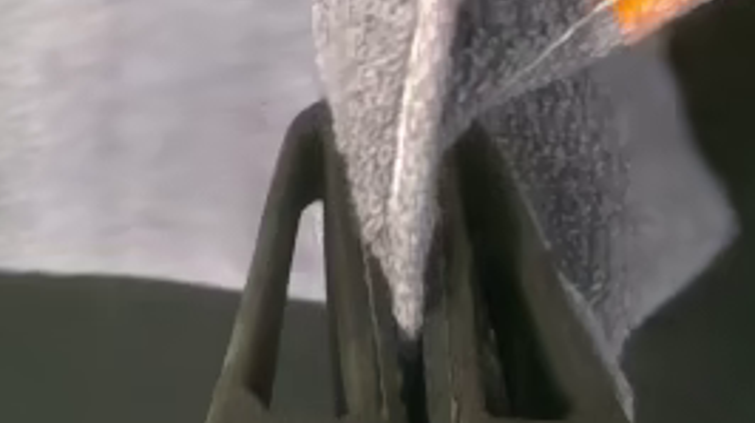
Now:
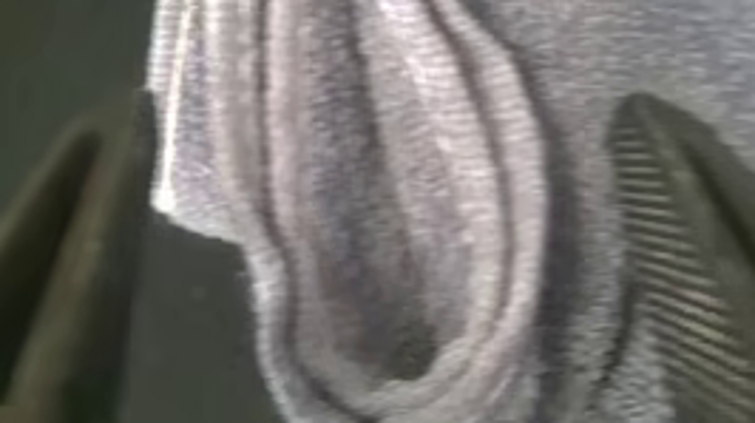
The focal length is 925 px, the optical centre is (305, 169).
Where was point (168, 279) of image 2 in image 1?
out of view
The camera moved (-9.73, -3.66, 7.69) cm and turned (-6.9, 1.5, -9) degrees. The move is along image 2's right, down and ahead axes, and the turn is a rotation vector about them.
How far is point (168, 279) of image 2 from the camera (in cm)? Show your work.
Match in image 1: out of view, so can't triangulate
Estimated depth ≈ 21.0 cm
